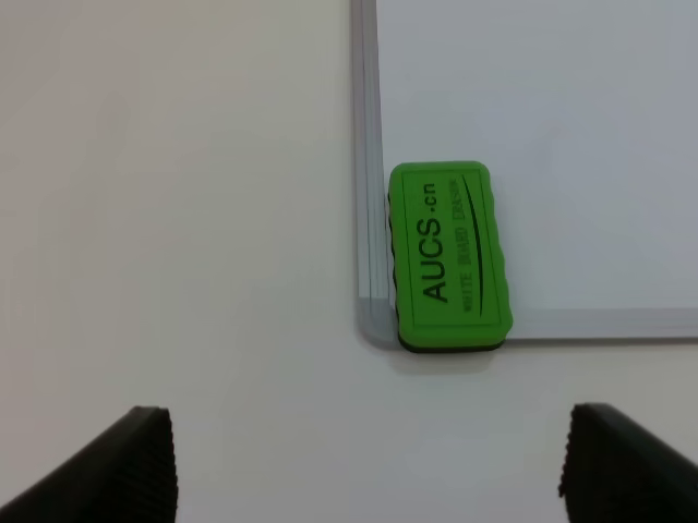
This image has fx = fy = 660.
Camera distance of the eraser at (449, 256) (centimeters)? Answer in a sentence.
The z-distance from the camera to the eraser at (449, 256) is 36.1 centimeters.
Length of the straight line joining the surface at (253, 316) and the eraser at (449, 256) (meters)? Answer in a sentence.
Going straight from the surface at (253, 316) to the eraser at (449, 256) covers 0.115 meters.
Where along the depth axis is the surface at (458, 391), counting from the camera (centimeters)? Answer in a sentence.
In camera coordinates, the surface at (458, 391) has a depth of 35.8 centimeters.
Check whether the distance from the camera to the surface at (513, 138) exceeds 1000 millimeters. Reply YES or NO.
NO.
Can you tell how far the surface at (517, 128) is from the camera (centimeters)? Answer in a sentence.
The z-distance from the camera to the surface at (517, 128) is 43.0 centimeters.
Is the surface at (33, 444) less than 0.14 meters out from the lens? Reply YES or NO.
NO.
